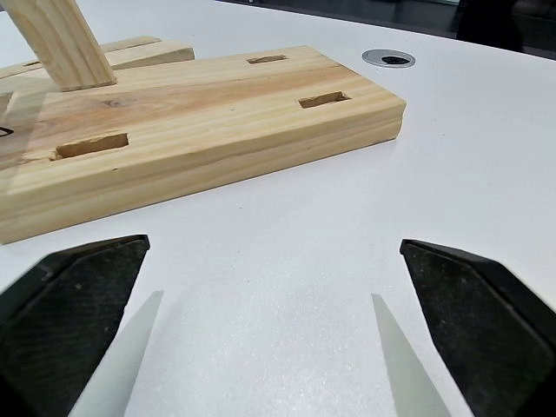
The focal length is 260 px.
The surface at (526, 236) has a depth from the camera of 14 centimetres.
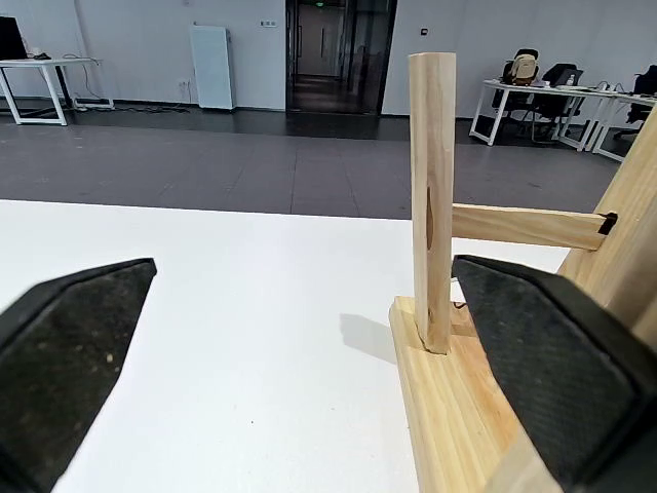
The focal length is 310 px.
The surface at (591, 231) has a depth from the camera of 23 centimetres.
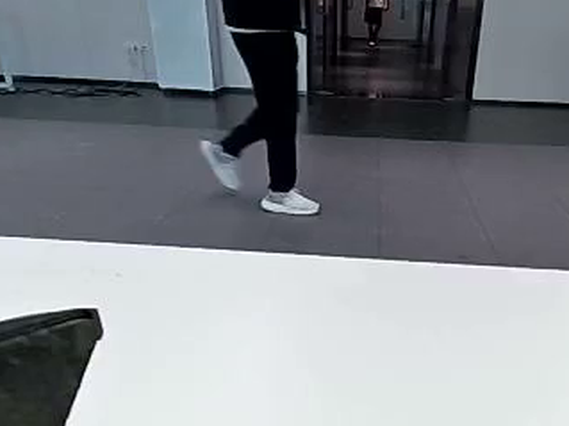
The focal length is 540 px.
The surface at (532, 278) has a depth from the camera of 38 centimetres.
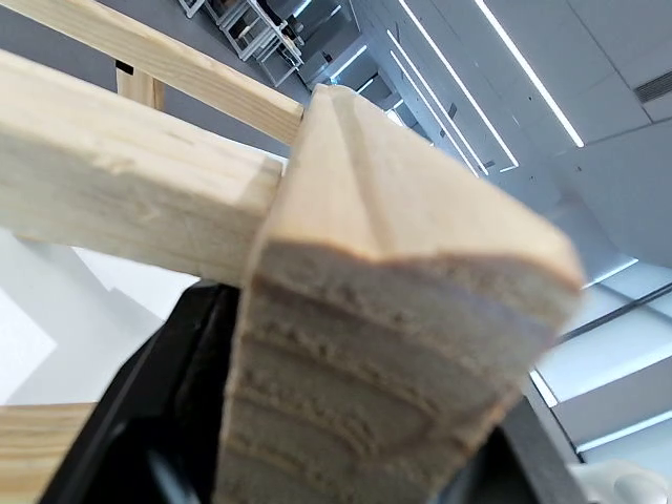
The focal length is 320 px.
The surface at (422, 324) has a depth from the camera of 4 centimetres.
